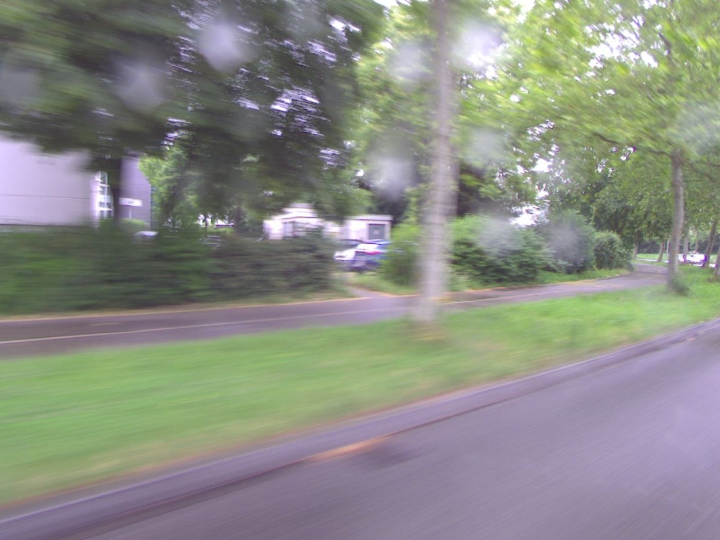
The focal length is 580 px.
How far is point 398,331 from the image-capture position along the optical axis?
29.4 feet

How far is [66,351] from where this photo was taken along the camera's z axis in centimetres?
772

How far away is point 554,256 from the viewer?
3310cm

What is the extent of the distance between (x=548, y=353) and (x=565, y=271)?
25.8m

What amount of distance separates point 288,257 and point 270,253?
59 centimetres

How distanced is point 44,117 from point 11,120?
61 centimetres

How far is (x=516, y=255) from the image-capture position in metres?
24.8

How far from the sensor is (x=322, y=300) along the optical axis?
15.7m

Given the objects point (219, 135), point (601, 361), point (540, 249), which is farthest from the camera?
point (540, 249)

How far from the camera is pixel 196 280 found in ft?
44.3

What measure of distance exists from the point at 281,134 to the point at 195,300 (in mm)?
5289

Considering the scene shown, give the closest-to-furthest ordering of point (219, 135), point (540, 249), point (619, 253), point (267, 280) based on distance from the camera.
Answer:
point (219, 135) → point (267, 280) → point (540, 249) → point (619, 253)

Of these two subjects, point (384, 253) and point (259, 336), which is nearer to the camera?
point (259, 336)

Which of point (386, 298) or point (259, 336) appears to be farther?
point (386, 298)

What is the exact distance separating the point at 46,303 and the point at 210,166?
16.0 feet

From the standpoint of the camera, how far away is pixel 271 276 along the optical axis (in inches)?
609

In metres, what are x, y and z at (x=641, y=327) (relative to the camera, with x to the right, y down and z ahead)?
(5.29, 1.04, 11.70)

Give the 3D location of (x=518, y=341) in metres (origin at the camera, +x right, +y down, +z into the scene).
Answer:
(2.40, 1.06, 9.26)

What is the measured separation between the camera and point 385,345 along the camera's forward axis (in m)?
8.35

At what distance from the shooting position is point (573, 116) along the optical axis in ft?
56.6

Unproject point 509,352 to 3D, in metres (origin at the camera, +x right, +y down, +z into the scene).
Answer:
(2.04, 1.09, 8.33)

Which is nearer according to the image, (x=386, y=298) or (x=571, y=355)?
(x=571, y=355)

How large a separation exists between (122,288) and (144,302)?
62 centimetres
